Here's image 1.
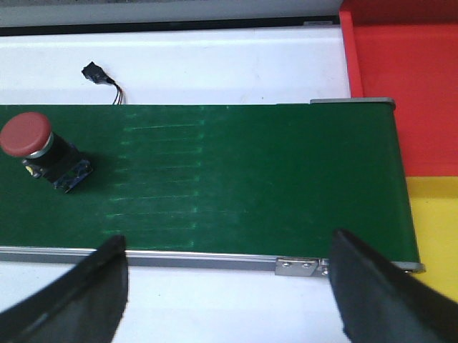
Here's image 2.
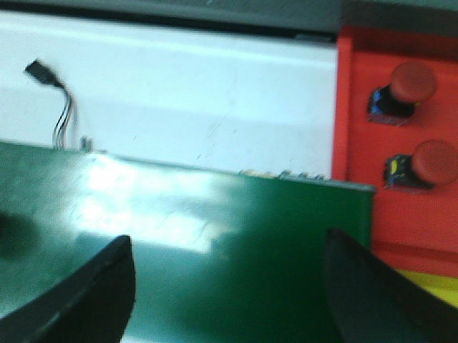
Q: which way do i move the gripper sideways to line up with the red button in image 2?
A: Right
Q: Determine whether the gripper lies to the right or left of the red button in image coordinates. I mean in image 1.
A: Right
